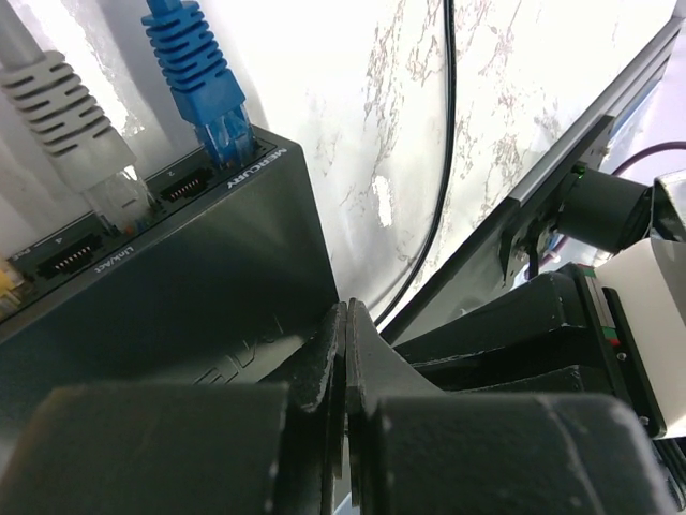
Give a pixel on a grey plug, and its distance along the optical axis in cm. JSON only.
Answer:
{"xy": [91, 151], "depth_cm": 7.8}

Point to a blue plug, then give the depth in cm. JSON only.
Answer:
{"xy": [209, 90], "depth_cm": 8.9}

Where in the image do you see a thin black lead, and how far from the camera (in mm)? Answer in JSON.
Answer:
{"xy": [447, 160], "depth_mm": 216}

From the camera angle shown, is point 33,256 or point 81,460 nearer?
point 81,460

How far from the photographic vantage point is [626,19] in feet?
1.102

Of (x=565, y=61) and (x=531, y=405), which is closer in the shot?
(x=531, y=405)

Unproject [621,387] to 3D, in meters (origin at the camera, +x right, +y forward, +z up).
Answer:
(0.082, 0.125, -0.039)

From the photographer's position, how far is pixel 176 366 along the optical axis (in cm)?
10.6

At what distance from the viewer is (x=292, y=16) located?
116mm

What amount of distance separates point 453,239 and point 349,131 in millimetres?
137

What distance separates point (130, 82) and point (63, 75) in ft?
0.080

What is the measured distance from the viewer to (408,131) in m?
0.181

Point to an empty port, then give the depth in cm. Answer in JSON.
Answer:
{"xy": [184, 185], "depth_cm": 9.9}

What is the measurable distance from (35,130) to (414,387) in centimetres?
8.2

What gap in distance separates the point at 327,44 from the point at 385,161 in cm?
5.9

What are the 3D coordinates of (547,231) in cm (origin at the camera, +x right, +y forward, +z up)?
(17.7, 37.2, 2.5)

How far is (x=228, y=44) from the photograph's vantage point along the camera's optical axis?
0.106m

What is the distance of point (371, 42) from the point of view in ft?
0.467

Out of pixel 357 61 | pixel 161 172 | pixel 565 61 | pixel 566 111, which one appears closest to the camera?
pixel 161 172

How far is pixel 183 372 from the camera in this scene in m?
0.109

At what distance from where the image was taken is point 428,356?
16.2 cm
